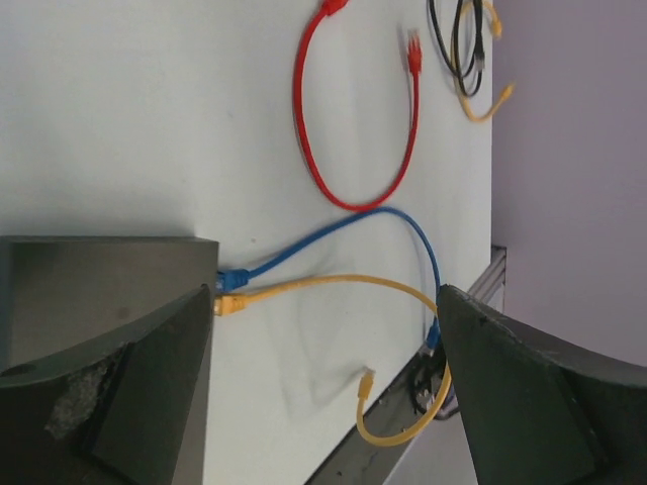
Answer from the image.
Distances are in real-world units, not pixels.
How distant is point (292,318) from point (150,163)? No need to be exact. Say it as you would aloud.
One hundred sixty-nine millimetres.
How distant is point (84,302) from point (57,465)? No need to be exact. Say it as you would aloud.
One hundred thirty-two millimetres.
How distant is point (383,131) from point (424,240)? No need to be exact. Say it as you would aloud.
One hundred fifty-five millimetres.
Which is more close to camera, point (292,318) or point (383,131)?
Point (292,318).
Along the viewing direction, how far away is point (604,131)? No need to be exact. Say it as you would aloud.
Six hundred seventeen millimetres.
